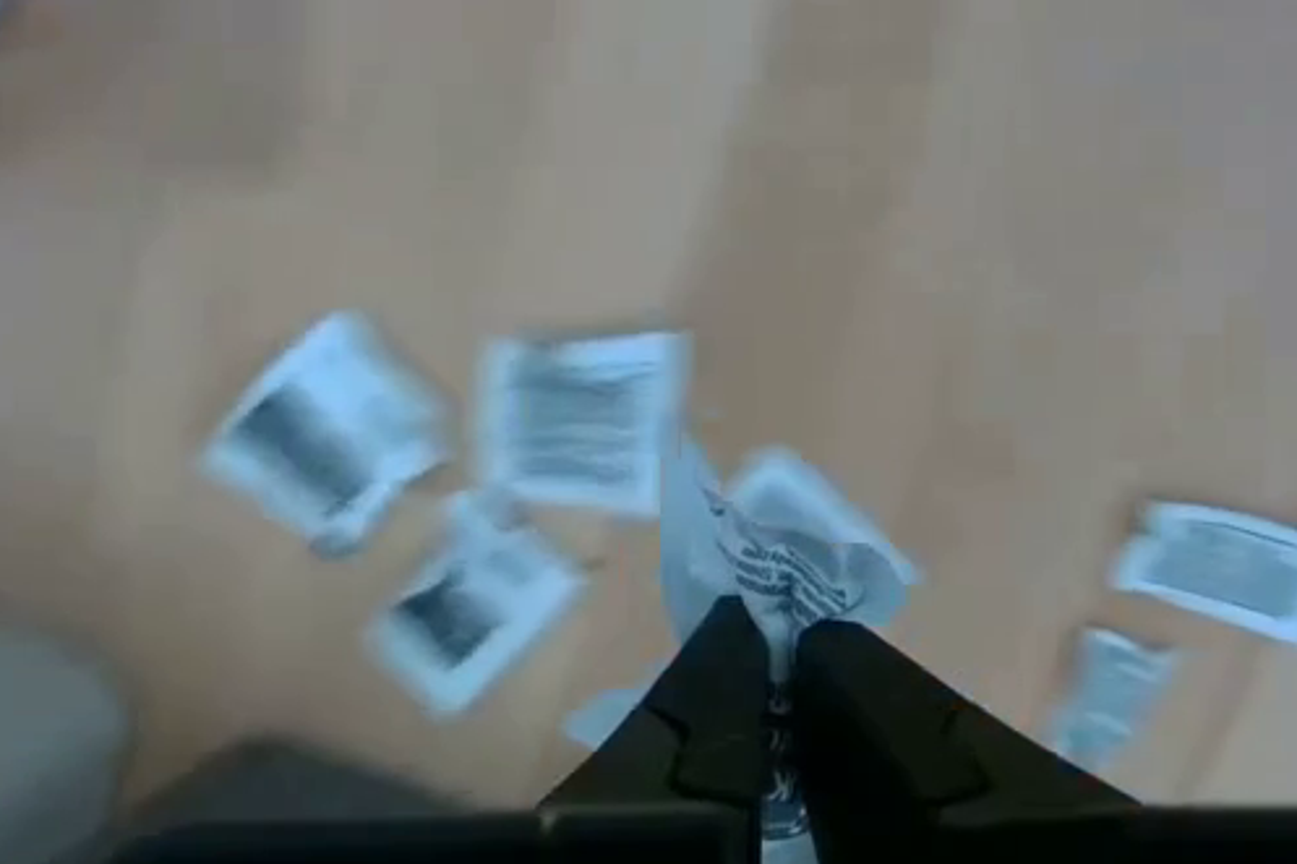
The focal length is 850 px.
For the small white printed packet @ 330,432, the width is 5.8 cm.
Relative to the camera, the small white printed packet @ 330,432 sits at a depth of 22.7 cm.
